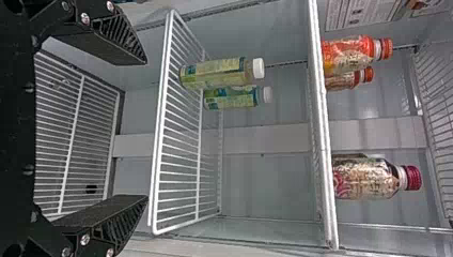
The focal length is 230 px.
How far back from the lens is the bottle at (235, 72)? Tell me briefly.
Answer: The distance from the camera to the bottle at (235, 72) is 0.466 metres.
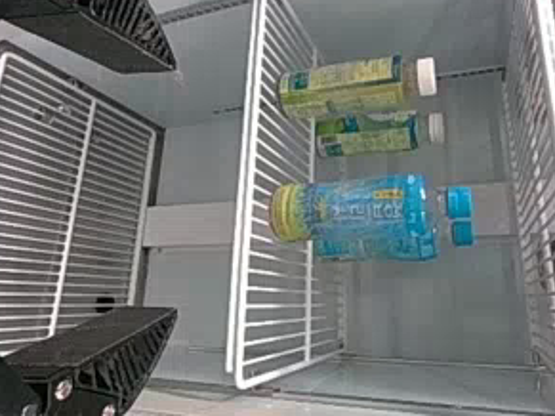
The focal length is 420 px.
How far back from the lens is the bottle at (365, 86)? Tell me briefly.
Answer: The distance from the camera to the bottle at (365, 86) is 0.452 metres.
